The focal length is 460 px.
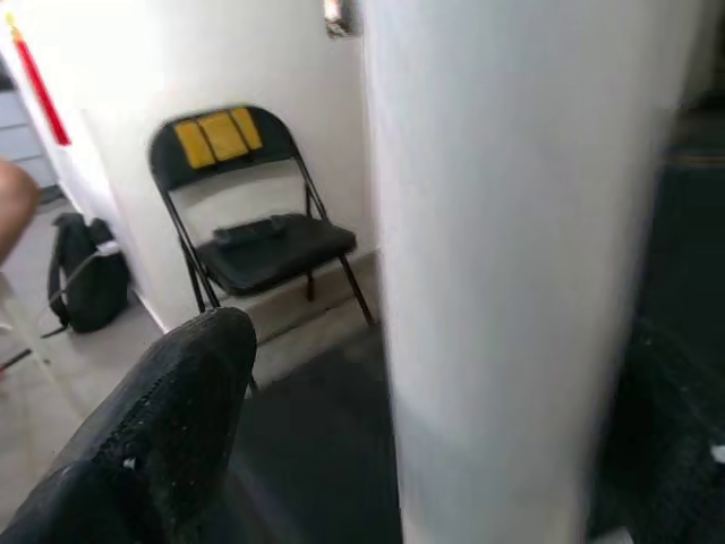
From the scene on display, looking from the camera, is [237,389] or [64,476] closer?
[64,476]

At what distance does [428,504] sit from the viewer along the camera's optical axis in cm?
6.9

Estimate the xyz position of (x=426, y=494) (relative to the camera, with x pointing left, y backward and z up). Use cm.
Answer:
(-0.9, -6.9, -3.3)

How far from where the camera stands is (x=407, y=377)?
0.062 meters

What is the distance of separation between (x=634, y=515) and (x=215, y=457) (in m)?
0.061

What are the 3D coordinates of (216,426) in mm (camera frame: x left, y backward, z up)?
(24, -75, -25)

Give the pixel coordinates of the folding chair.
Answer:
(252, 220)

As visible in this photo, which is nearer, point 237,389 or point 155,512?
point 155,512

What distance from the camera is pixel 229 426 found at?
79 mm

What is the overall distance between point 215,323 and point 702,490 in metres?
0.077

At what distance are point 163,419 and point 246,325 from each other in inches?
1.19

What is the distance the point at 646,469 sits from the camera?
0.064 metres

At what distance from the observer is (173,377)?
0.223ft

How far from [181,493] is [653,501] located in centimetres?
6.3

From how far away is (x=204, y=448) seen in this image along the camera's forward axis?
71mm

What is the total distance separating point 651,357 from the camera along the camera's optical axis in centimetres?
6.2

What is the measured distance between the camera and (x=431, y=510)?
0.070 meters

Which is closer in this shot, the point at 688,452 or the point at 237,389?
the point at 688,452
